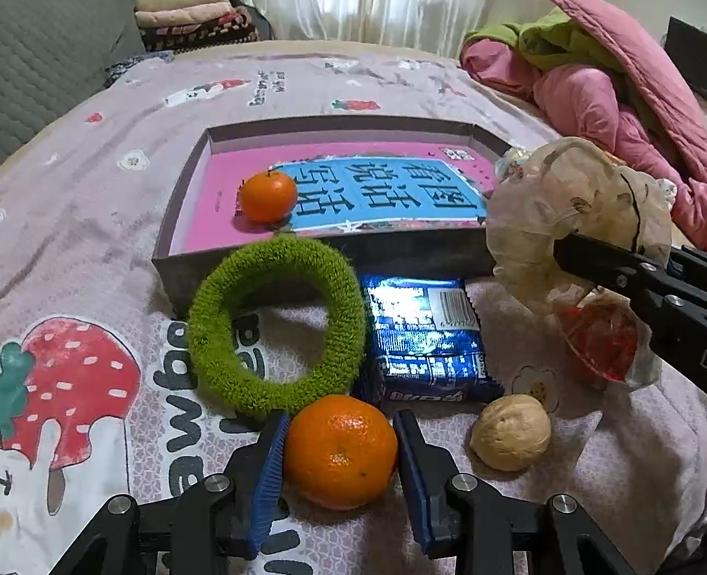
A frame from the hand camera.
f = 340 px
Is point <338, 526> farther from the camera than the grey box at <432, 250>, or is it the other way around? Answer in a sentence. Between point <338, 526> and the grey box at <432, 250>, the one lying at greater depth is the grey box at <432, 250>.
Point <158, 373> is less than 200 mm from camera, true? yep
how far away is the mandarin at <340, 452> from the camera in this shot
Answer in a sentence. In this image, the depth of the mandarin at <340, 452> is roughly 91 mm.
distance from camera to point <409, 291>? Tell me briefly. The camera sees point <409, 291> at a depth of 150 mm.
Range to point <308, 365>? Answer in a sentence. The distance between the camera and point <308, 365> comes out to 145 mm.
What distance is point <245, 211> from the camera at? Tell me briefly. Point <245, 211> sits 203 mm from the camera.
How far is point <409, 291> from point <596, 507>? Tell me briefly. Point <409, 291> and point <596, 507> sit about 139 mm from each other.
How far is point <130, 226> from where the picture was taken? Answer in a sentence. From where the picture was taken, point <130, 226> is about 212 mm away.
